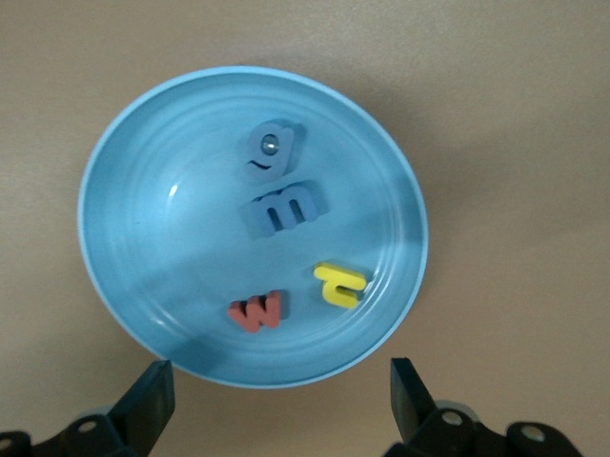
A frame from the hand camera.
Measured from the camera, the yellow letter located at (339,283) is 22.8 centimetres away.
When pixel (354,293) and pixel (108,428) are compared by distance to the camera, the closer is pixel (108,428).
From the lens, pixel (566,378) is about 26.1 centimetres away.
